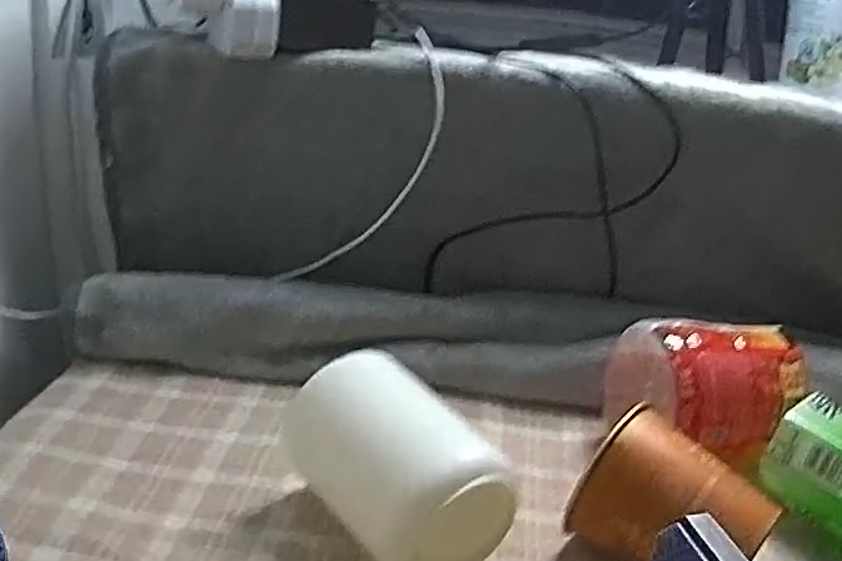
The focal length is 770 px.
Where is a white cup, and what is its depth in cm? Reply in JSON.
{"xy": [403, 467], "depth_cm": 29.8}
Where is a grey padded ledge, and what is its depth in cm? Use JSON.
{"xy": [596, 179], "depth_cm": 44.4}
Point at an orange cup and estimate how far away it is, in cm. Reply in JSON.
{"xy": [659, 487], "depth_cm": 29.6}
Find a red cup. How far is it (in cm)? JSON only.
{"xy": [707, 372], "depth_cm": 34.5}
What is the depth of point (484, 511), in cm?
30.0
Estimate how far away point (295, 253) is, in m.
0.504
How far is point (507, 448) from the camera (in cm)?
40.9
